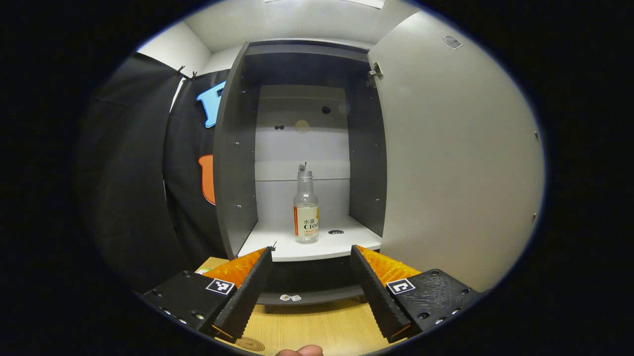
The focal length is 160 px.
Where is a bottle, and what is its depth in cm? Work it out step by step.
Location: (304, 200)
Edge pixels: (293, 203), (317, 202)
Size in the image = √((317 - 293)² + (203 - 202)²) = 24 px
Real size ≈ 5.8 cm
Distance = focal length × real size / size in the image = 160 × 5.8 / 24 = 38.7 cm
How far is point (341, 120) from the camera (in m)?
0.573
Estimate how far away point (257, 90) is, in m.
0.478
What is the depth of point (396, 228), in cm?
29.3
